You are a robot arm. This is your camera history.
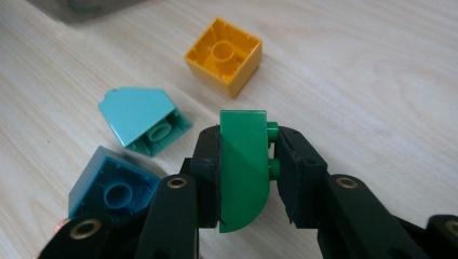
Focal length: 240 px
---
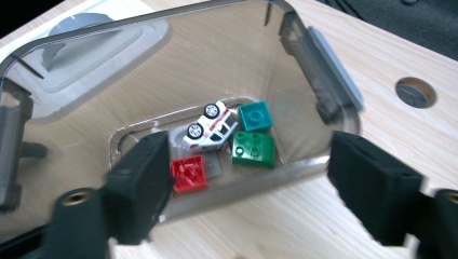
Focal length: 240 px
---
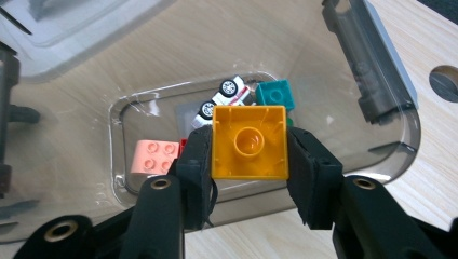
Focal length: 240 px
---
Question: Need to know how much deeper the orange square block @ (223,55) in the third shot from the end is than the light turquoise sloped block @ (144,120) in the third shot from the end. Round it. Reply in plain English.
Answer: Roughly 0.02 m farther from the camera.

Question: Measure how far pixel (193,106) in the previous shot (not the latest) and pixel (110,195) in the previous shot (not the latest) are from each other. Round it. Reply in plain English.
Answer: approx 0.24 m

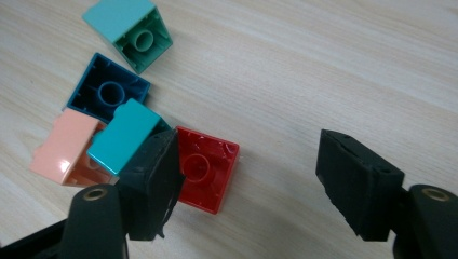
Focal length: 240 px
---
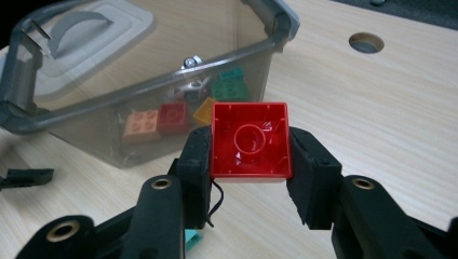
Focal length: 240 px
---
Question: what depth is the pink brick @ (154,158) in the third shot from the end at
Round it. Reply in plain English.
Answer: 0.22 m.

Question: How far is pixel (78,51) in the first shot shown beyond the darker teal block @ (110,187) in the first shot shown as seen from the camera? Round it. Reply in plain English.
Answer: 0.06 m farther.

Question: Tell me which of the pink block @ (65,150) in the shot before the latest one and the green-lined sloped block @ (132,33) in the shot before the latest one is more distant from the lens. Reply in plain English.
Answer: The green-lined sloped block sits farther back.

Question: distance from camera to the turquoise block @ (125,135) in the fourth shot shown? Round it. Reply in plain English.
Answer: 0.10 m, roughly.

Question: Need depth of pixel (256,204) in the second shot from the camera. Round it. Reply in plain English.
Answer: The camera is 0.25 m from pixel (256,204) in the second shot.

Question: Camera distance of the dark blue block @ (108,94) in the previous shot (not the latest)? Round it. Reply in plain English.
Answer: The depth is 0.13 m.

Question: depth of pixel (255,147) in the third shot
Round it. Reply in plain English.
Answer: It's 0.10 m away.

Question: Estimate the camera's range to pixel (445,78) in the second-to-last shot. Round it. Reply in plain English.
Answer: Looks like 0.13 m.

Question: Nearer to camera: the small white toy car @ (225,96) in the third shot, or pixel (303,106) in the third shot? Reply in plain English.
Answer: Going with the small white toy car @ (225,96) in the third shot.

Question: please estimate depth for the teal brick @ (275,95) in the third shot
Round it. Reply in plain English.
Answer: That's 0.24 m.

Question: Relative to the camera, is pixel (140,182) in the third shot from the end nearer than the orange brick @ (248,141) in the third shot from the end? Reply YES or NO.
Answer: NO

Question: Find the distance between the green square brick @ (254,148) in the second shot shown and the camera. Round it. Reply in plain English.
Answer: Approximately 0.25 m.

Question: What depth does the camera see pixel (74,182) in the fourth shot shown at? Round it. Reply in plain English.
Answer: I'd say 0.11 m.

